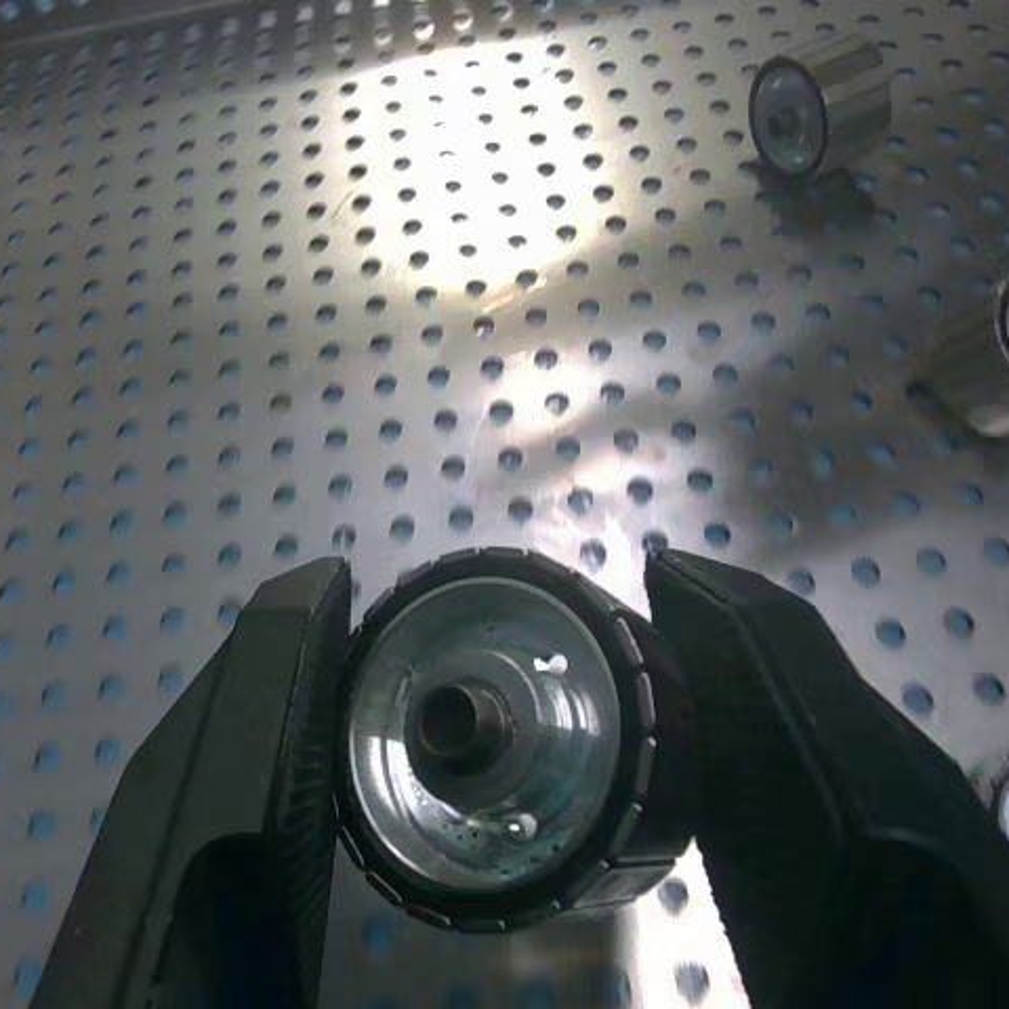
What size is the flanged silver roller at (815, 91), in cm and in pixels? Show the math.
True span ~ 3.3 cm
Edges: (802, 50), (840, 165)
Apparent span = sqrt((840 - 802)**2 + (165 - 50)**2) = 121 px
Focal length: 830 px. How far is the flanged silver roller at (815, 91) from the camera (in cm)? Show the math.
Depth = focal length * true span / apparent span = 830 * 3.3 / 121 = 22.6 cm
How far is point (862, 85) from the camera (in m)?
0.222
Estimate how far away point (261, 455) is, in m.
0.227
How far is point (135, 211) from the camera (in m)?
0.282
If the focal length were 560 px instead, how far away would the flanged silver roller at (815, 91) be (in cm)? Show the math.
Depth = focal length * true span / apparent span = 560 * 3.3 / 121 = 15.3 cm
